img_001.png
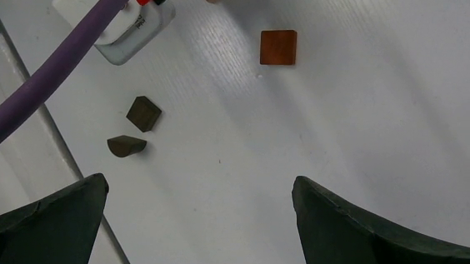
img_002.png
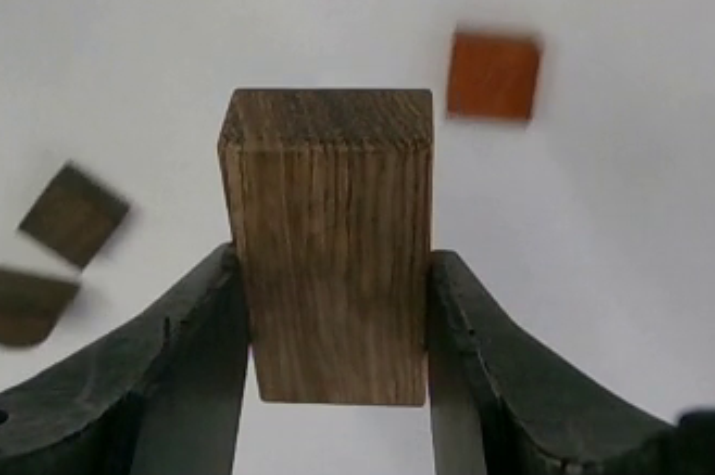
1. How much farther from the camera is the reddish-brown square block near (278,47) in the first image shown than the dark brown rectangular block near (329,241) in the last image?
16.2 centimeters
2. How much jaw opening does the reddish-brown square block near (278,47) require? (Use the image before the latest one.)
around 3.1 centimeters
